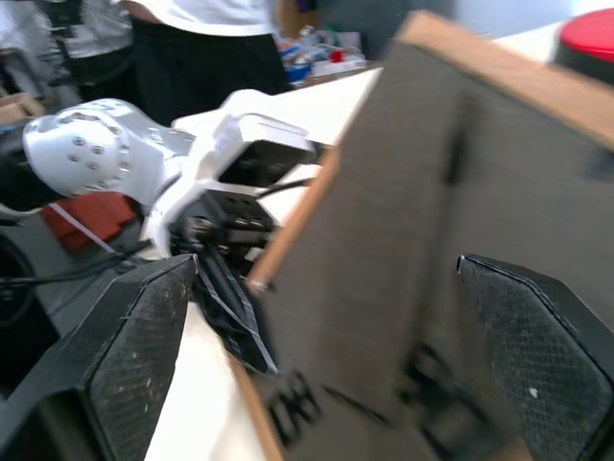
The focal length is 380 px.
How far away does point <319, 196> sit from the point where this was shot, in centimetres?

Around 15 centimetres.

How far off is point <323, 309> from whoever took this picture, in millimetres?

About 141 millimetres from the camera.

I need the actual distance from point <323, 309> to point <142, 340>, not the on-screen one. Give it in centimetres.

I get 8 centimetres.

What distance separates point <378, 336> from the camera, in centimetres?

About 12 centimetres from the camera.

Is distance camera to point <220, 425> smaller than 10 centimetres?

No.

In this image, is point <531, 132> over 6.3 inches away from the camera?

No.

